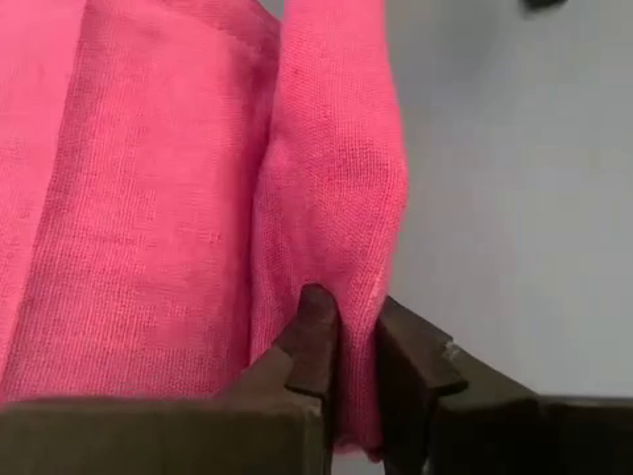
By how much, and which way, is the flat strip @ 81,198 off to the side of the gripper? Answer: 6.5 centimeters to the left
